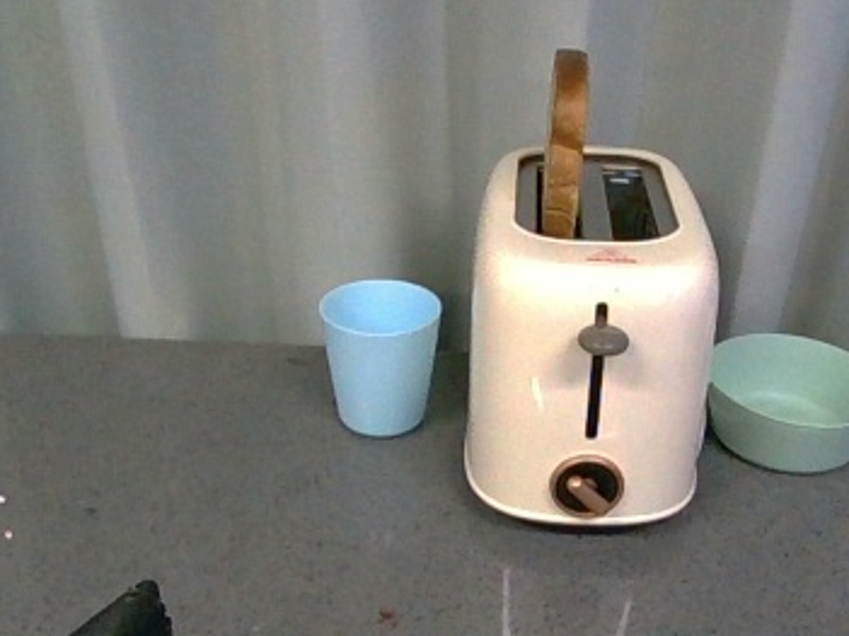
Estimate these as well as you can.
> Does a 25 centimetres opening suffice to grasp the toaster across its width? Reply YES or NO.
YES
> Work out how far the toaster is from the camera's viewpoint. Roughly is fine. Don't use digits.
forty-eight centimetres
